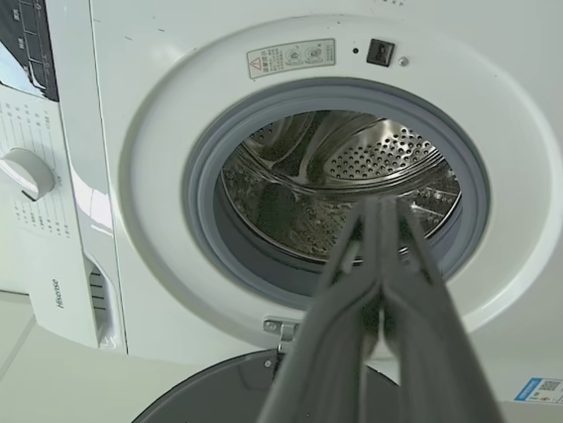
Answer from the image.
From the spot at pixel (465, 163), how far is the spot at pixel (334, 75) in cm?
roughly 16.6 centimetres
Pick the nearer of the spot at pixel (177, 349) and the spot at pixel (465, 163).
That's the spot at pixel (465, 163).
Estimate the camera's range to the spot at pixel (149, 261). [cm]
That's 63.1 centimetres.
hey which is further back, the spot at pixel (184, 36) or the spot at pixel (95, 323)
The spot at pixel (95, 323) is further away.
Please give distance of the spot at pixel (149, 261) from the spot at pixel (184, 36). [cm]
It's about 29.8 centimetres.
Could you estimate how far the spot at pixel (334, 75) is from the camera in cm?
The spot at pixel (334, 75) sits about 45.4 centimetres away.
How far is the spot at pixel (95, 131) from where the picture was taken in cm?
About 51.4 centimetres.
